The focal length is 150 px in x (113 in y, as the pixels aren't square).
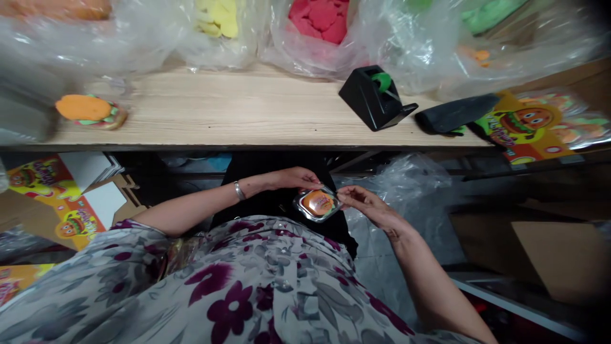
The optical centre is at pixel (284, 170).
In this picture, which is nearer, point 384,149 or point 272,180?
point 272,180

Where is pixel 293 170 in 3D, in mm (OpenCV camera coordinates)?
(19, 0, 299)

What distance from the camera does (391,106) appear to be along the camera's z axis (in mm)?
272

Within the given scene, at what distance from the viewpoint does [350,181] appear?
82.2 centimetres

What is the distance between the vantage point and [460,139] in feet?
1.07

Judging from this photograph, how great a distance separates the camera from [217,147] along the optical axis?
0.28m

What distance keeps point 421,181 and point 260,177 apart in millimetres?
1073

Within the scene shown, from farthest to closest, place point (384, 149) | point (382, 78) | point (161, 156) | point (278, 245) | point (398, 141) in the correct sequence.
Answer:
point (161, 156) → point (384, 149) → point (398, 141) → point (382, 78) → point (278, 245)

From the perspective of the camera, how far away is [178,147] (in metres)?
0.27

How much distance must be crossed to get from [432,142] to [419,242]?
26.7 centimetres

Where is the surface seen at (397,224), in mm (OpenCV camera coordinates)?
(198, 124, 259)

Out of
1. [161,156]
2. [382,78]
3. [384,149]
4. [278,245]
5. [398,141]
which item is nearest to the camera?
[278,245]

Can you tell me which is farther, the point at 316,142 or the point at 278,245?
the point at 316,142

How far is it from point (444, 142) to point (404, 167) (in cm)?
58.6

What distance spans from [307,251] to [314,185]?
0.15 m

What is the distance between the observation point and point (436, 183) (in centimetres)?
93.7

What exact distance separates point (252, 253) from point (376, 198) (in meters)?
0.25

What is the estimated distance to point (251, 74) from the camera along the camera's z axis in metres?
0.34

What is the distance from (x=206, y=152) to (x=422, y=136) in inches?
39.23

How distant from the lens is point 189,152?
855 mm

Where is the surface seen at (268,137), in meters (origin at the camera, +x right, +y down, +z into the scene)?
(-0.030, -0.085, 0.285)

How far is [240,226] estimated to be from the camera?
0.998 ft
